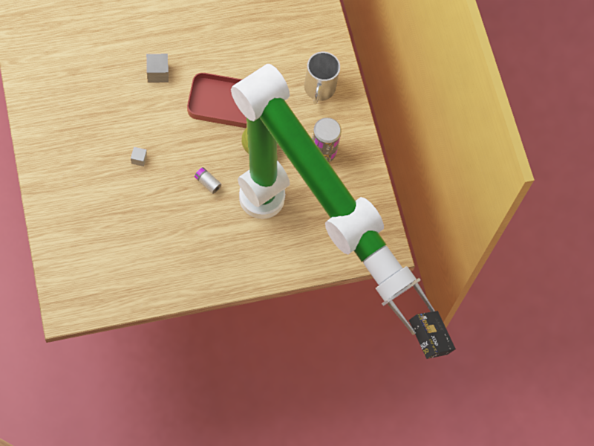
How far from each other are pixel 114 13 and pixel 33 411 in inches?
42.78

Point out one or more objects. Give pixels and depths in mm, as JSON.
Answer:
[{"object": "tray", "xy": [214, 100], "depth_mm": 3125}, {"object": "can", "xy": [327, 137], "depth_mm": 2977}]

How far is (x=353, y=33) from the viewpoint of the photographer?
12.817 feet

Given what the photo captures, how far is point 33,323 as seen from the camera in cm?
350.0

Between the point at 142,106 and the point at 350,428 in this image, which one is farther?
the point at 350,428

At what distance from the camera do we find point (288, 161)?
3080 mm

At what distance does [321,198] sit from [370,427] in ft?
3.479

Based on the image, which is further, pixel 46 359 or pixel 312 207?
pixel 46 359

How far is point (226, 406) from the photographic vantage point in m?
3.450

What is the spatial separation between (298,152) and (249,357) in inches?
41.87

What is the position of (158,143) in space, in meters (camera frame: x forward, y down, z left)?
(3.074, -0.194, 0.336)

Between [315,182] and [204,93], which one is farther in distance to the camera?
[204,93]

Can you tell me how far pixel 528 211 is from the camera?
12.268 feet

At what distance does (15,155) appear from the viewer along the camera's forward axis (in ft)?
9.953

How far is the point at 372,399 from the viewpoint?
3488 millimetres

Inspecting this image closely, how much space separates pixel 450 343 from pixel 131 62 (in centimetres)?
112.3

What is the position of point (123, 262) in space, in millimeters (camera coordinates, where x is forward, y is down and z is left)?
(2951, 91, 404)

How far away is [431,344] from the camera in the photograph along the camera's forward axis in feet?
8.383
